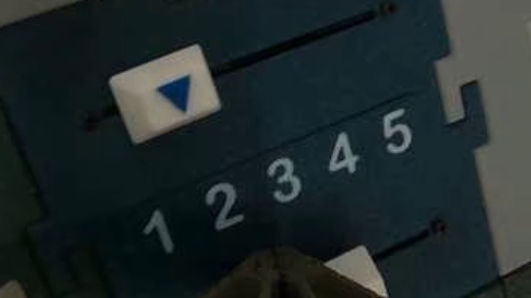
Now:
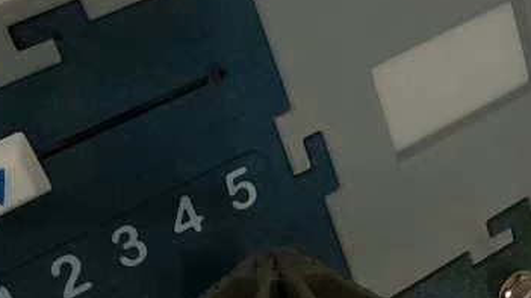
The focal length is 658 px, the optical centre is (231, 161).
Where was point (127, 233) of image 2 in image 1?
[284, 166]
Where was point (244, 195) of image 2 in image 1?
[399, 139]
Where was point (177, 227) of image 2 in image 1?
[332, 166]
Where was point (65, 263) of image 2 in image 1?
[220, 192]
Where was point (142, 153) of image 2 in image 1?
[306, 83]
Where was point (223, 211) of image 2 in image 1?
[378, 153]
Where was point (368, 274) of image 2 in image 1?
[508, 237]
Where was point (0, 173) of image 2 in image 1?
[186, 79]
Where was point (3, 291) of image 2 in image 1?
[157, 214]
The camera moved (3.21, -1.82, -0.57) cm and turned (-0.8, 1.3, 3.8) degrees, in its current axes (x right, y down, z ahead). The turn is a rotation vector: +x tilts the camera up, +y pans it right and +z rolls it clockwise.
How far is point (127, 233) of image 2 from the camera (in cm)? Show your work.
Same point in image 1: (284, 166)
Lens distortion: small
With the camera's turn undone = (284, 166) rotated by (0.8, -1.3, -3.8) degrees = (269, 154)
Shift in x = 269 - 127 = 142 px
Pixels from centre = 269 - 231 = 38 px
Depth = (focal length · move right - pixels from centre · move ahead) / shift = (658 · 3.21 - 38 · (-0.57)) / 142 = (2112.18 - (-21.66)) / 142 = 2133.84 / 142 = 15.0 cm
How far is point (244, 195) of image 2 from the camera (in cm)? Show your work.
Same point in image 1: (399, 139)
Lens distortion: small
With the camera's turn undone = (399, 139) rotated by (0.8, -1.3, -3.8) degrees = (381, 119)
Shift in x = 381 - 244 = 137 px
Pixels from centre = 381 - 231 = 150 px
Depth = (focal length · move right - pixels from centre · move ahead) / shift = (658 · 3.21 - 150 · (-0.57)) / 137 = (2112.18 - (-85.5)) / 137 = 2197.68 / 137 = 16.0 cm
